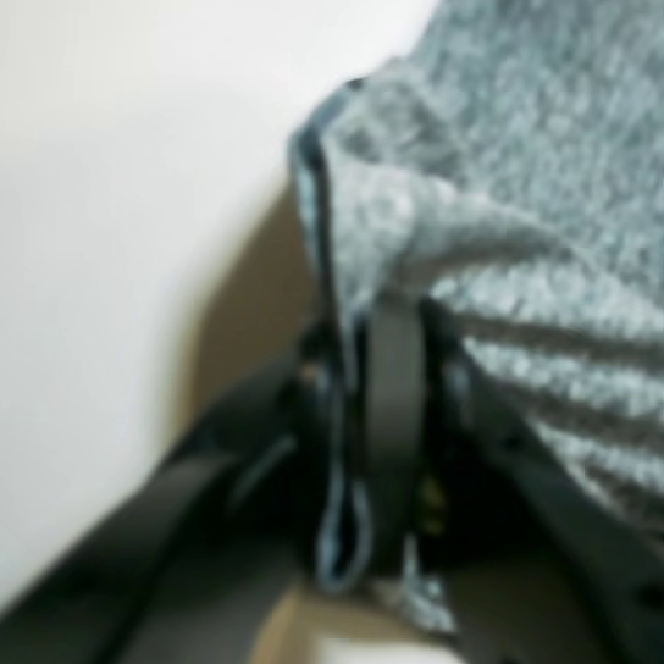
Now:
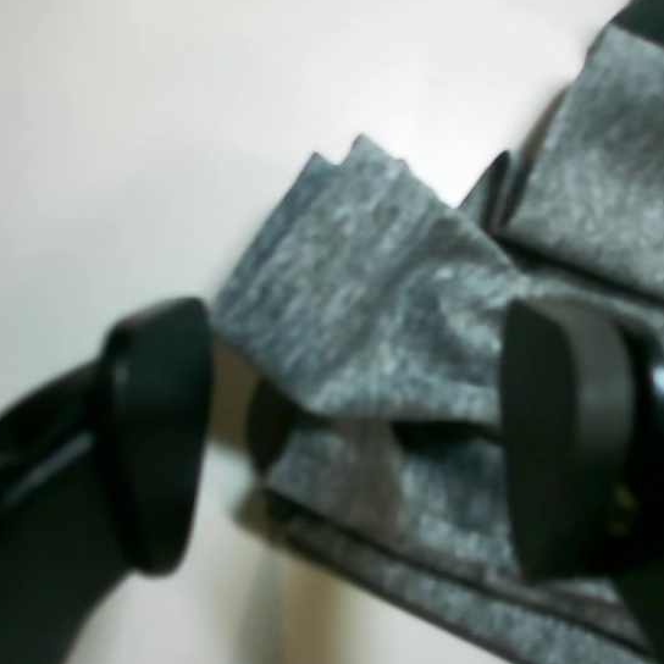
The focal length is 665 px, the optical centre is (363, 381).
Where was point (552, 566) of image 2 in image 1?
on the gripper
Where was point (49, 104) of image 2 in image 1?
out of view
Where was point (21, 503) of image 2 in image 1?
on the gripper
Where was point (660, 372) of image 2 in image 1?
on the gripper
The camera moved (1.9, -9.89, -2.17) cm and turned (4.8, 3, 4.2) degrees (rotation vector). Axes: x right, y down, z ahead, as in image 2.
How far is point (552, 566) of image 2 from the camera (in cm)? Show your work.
In image 1: it moves with the camera, so can't triangulate
Depth ≈ 8.9 cm
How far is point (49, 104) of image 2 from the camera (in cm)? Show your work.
In image 1: out of view, so can't triangulate
Depth ≈ 17.5 cm
